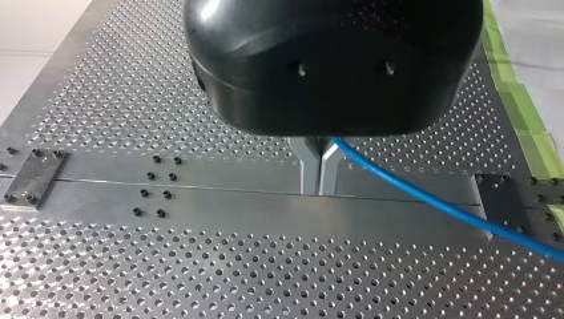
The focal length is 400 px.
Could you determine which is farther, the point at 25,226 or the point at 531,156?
the point at 531,156

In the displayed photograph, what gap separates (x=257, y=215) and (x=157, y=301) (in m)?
0.153

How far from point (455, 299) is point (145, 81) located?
1.877 ft

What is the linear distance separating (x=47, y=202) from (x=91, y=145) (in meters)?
0.105

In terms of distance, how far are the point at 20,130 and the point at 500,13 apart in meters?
0.922

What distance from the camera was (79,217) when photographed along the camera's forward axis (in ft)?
1.687

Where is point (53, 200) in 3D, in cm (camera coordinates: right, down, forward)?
(-30.4, 3.7, 53.1)

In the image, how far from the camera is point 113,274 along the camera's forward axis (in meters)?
0.467

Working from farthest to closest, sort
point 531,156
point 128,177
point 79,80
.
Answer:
1. point 79,80
2. point 531,156
3. point 128,177

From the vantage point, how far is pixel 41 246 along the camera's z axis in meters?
0.490

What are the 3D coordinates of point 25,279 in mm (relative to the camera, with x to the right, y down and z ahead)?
(-297, 123, 461)

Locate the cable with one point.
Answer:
(411, 193)

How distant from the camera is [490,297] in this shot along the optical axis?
454mm

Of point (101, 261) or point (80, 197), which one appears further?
point (80, 197)

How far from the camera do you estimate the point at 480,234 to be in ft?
1.661

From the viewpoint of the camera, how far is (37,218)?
1.682 feet

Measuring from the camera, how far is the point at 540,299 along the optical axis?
45.2 centimetres

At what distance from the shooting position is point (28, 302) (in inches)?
17.52
